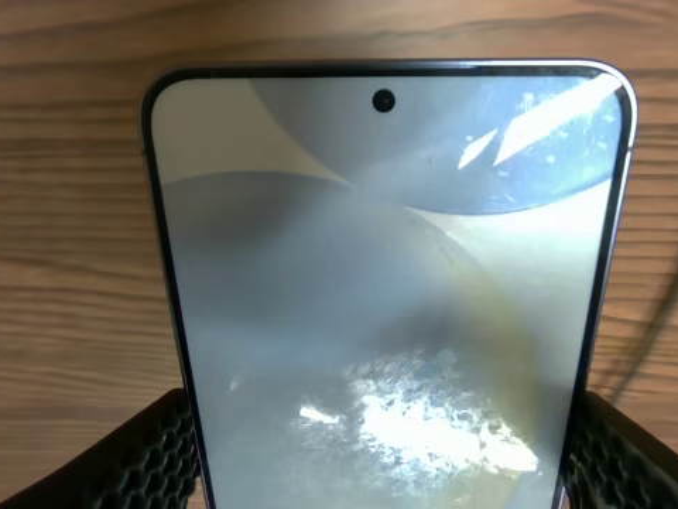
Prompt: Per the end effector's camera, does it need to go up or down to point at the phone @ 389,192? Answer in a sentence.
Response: Shift up.

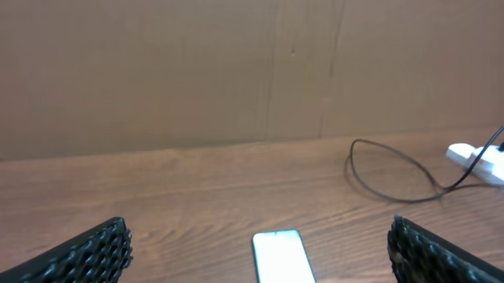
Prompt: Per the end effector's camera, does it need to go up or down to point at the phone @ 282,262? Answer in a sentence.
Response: Shift down.

